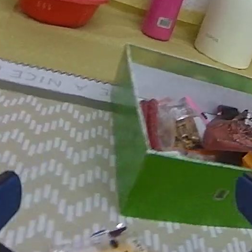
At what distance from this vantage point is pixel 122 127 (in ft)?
1.124

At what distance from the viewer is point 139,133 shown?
281 millimetres

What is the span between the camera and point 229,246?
0.289m

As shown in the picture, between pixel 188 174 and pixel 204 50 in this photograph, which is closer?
pixel 188 174

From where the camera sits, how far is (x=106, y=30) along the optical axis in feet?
2.203

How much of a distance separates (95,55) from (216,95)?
19.7cm

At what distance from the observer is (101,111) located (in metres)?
0.414

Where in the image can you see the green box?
(219, 192)

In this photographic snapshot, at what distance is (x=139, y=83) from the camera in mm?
452

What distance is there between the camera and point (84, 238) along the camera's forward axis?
25.7 cm

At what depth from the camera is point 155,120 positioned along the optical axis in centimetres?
35.4

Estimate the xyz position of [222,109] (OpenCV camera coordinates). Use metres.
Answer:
(0.128, -0.020, 0.460)

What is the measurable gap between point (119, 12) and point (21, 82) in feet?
1.314

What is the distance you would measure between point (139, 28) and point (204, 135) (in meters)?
0.444

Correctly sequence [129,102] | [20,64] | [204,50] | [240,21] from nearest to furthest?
1. [129,102]
2. [20,64]
3. [240,21]
4. [204,50]

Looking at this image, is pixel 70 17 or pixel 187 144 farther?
pixel 70 17

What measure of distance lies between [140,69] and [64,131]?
0.138 m

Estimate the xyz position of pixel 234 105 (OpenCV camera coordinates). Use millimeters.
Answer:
(150, -26, 480)
